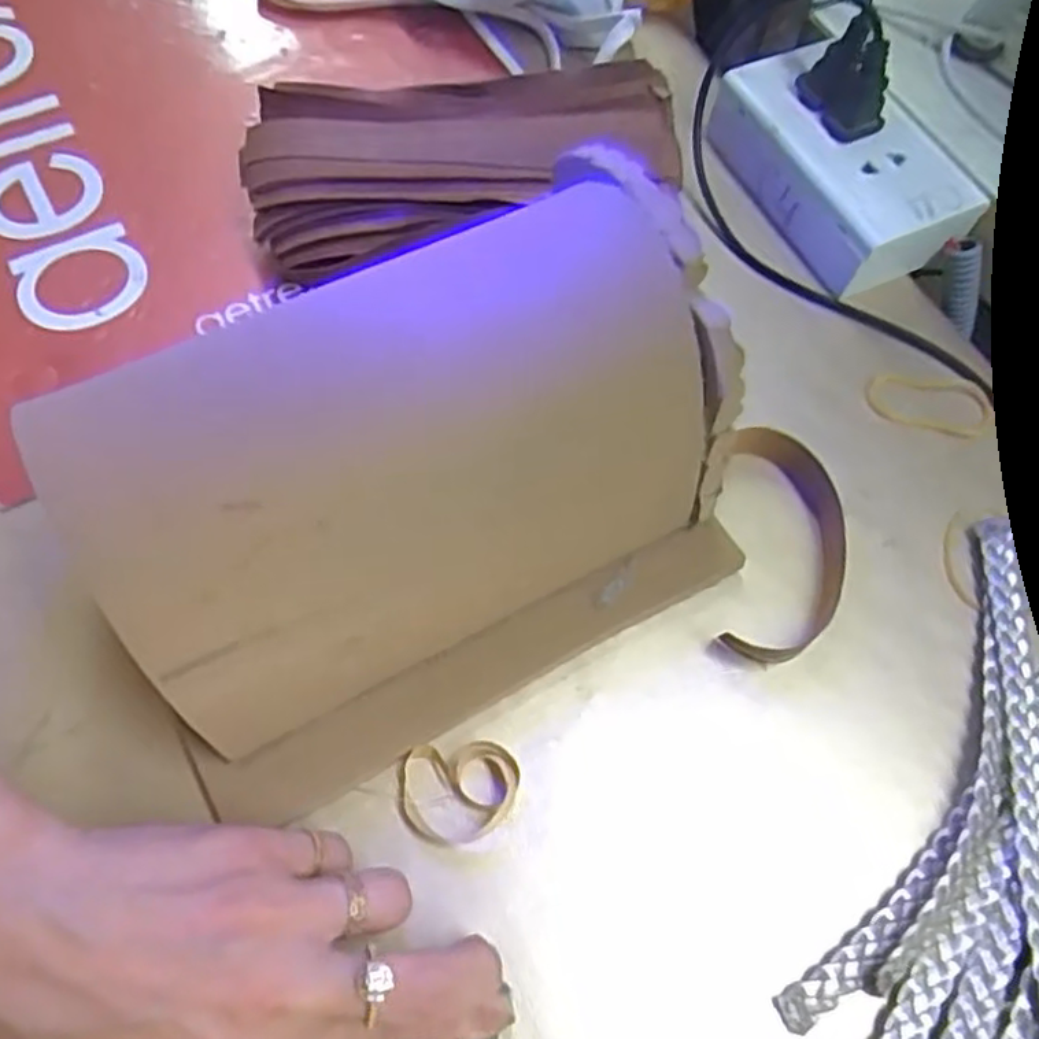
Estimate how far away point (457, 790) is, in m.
0.283
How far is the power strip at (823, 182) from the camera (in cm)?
40.9
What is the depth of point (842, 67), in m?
0.371
